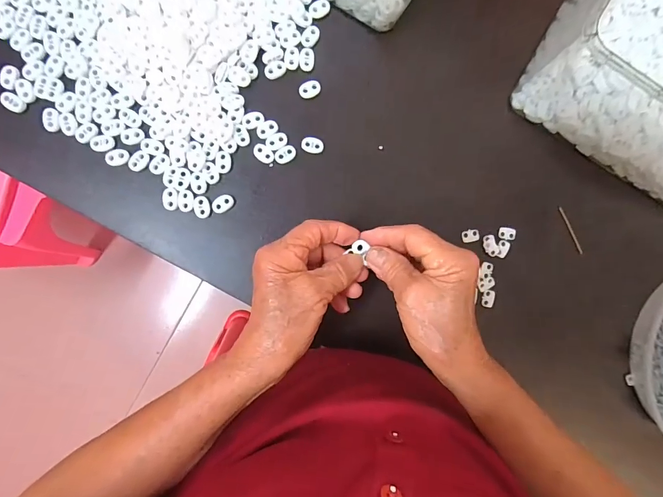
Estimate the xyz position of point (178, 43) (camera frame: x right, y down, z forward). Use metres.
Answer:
(-0.148, -0.198, 0.345)

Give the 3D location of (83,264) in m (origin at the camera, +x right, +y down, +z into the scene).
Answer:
(-0.758, 0.048, 1.091)

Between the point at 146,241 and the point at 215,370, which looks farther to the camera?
the point at 146,241

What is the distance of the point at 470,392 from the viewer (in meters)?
0.240

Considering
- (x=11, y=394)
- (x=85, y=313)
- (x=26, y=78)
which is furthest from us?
(x=85, y=313)

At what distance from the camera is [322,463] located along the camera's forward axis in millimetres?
208

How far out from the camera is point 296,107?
14.74 inches

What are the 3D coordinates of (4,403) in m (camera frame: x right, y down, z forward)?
(-1.391, 0.658, 1.516)

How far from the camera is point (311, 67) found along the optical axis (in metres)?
0.374

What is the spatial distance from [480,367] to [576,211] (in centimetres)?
27.1

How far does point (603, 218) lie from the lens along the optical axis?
15.73 inches

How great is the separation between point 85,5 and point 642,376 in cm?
68.8

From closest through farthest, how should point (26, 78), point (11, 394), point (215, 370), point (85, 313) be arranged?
1. point (215, 370)
2. point (26, 78)
3. point (11, 394)
4. point (85, 313)

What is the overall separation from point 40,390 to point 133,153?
187.8cm

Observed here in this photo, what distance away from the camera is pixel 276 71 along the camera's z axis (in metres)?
0.370

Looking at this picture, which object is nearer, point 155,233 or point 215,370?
point 215,370

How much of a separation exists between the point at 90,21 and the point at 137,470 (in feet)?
1.319

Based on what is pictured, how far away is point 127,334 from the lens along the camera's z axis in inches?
78.49

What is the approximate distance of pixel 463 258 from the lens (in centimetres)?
24.0

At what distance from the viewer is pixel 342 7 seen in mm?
371

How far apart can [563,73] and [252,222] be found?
35.1 cm

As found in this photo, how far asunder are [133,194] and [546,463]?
1.365ft

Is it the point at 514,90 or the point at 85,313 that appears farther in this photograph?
the point at 85,313
